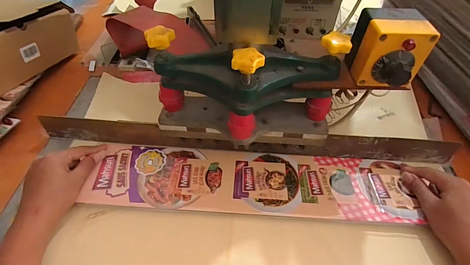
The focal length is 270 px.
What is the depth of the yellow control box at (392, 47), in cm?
33.7
